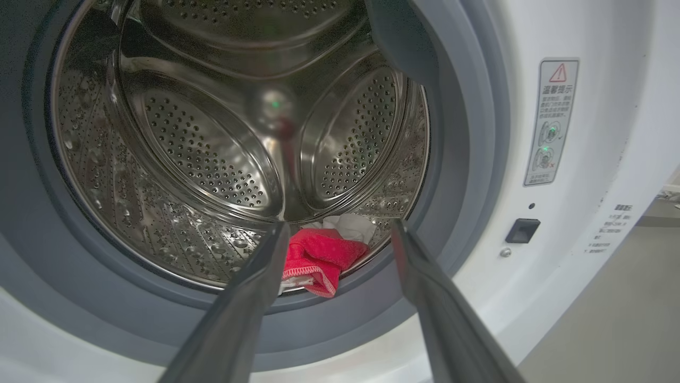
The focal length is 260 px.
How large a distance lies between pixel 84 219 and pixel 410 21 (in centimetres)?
28.7

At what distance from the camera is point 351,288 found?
0.888ft

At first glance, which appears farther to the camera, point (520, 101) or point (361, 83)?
point (361, 83)

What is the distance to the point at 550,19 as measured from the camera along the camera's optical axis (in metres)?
0.125

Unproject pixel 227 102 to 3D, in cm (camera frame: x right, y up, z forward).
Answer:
(-20.2, 18.2, 44.8)

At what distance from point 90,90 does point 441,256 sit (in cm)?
49.4

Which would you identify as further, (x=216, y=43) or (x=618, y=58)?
(x=216, y=43)

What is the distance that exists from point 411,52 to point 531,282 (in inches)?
8.34

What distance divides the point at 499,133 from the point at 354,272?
196mm

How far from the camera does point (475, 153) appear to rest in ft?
0.517

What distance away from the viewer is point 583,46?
13.4cm

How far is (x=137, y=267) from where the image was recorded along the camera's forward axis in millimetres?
236

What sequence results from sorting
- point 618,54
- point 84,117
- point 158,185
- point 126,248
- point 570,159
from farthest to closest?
point 158,185 > point 84,117 > point 126,248 > point 570,159 > point 618,54

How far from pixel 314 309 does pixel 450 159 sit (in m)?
0.195

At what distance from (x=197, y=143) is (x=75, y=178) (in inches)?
11.68

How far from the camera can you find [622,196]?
6.92 inches

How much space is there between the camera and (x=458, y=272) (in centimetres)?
21.6

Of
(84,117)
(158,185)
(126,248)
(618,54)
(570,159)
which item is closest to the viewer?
(618,54)

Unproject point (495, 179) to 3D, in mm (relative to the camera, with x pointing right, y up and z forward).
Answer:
(102, 17, 170)

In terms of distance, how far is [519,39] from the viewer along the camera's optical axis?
0.129 metres

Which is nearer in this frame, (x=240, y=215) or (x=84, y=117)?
(x=84, y=117)

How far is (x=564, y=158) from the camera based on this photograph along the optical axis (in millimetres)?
172

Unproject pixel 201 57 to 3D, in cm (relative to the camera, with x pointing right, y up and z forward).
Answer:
(-22.6, 24.0, 40.4)
